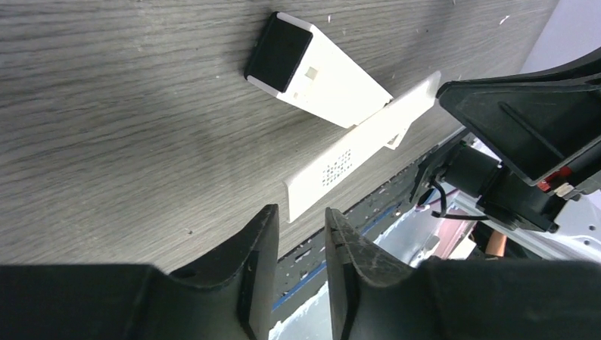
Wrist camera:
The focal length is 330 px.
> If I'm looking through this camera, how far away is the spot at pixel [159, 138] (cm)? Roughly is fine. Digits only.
12
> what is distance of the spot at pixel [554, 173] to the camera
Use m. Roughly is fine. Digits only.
0.20
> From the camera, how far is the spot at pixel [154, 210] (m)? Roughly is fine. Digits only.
0.14
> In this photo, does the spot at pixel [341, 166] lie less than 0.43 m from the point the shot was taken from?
yes
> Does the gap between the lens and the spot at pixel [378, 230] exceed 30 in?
no
